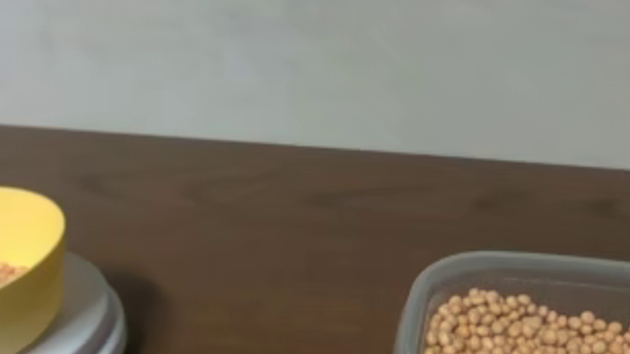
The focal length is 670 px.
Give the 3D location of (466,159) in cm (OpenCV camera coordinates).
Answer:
(13.9, -1.6, 60.5)

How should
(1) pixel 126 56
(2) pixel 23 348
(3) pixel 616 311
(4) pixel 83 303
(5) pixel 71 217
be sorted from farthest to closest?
(1) pixel 126 56, (5) pixel 71 217, (4) pixel 83 303, (2) pixel 23 348, (3) pixel 616 311

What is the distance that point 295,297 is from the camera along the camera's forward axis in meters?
0.425

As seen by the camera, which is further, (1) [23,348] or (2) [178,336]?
(2) [178,336]

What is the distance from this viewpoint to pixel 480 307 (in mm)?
304

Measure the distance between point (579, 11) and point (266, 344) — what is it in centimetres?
36.2

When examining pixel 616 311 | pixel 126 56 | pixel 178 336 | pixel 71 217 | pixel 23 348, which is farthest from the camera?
pixel 126 56

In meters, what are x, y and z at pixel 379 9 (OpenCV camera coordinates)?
(0.056, -0.138, 0.570)

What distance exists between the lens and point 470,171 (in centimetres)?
58.3

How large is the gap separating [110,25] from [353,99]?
8.81 inches

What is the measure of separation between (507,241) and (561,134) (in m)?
0.154

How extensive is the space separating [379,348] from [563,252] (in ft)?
0.544

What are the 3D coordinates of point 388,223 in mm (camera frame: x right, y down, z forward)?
(56, 35, 504)

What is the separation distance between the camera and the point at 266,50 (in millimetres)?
612

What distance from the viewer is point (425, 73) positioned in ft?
1.911

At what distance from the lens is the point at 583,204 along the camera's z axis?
1.690 feet

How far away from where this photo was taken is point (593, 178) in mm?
558

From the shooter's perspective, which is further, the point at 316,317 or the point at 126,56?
the point at 126,56

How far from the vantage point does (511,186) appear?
0.553 meters

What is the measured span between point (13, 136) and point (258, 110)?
0.249 metres

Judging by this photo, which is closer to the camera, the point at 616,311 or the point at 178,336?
the point at 616,311

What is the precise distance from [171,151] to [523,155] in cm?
32.6

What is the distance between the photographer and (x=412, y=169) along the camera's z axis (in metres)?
0.593
